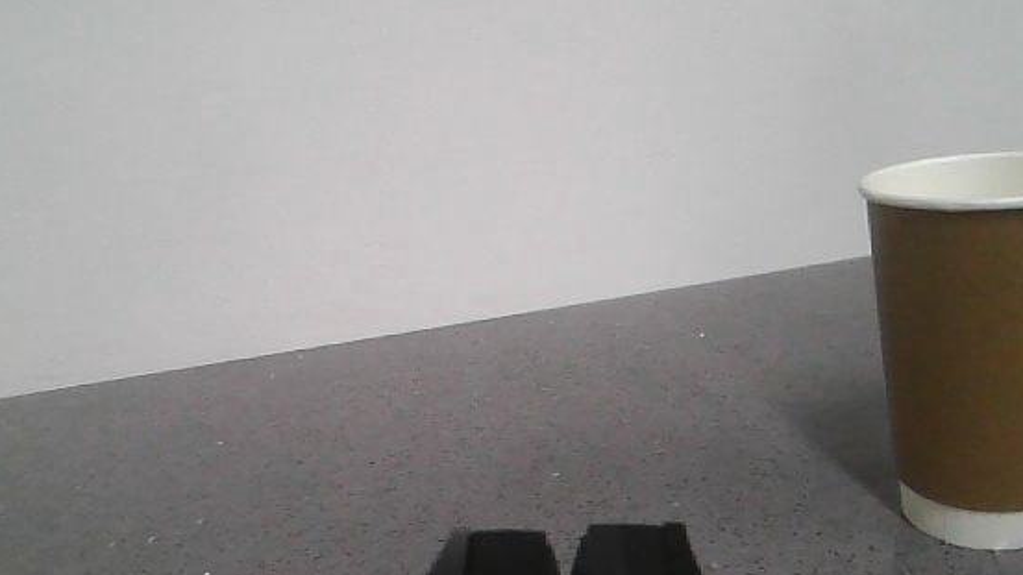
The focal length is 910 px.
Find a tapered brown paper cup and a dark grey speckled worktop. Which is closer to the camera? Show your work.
Tapered brown paper cup: pixel (996, 352), depth: about 30.1 cm
Dark grey speckled worktop: pixel (272, 472), depth: about 46.0 cm
Comparison: 30.1 < 46.0
Answer: tapered brown paper cup
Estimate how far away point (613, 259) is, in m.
0.694
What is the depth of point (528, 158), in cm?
65.9
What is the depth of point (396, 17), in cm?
61.4
